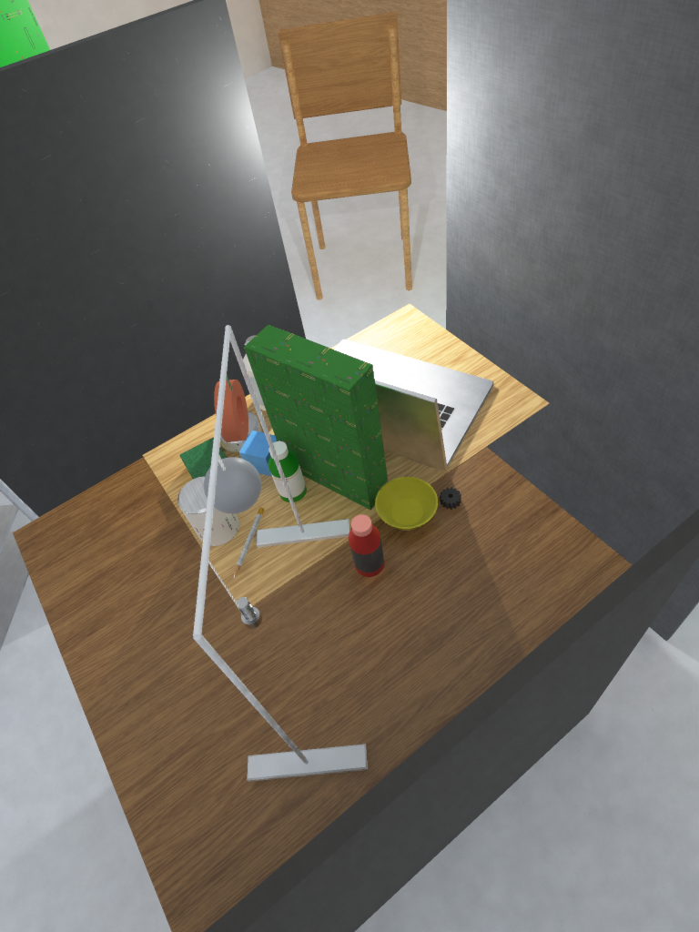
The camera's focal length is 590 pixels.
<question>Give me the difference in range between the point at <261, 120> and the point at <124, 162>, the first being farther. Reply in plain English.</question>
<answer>Behind the point at <124, 162>, at a greater camera distance, sits the point at <261, 120>, by 2.634 metres.</answer>
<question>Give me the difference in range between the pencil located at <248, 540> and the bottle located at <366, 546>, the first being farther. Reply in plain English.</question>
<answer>Behind the bottle located at <366, 546>, at a greater camera distance, sits the pencil located at <248, 540>, by 0.132 metres.</answer>
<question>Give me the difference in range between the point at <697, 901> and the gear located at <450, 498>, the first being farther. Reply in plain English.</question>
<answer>Behind the gear located at <450, 498>, at a greater camera distance, sits the point at <697, 901>, by 0.156 metres.</answer>
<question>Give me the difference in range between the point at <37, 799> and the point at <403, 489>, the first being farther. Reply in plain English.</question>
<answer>Behind the point at <403, 489>, at a greater camera distance, sits the point at <37, 799>, by 0.401 metres.</answer>
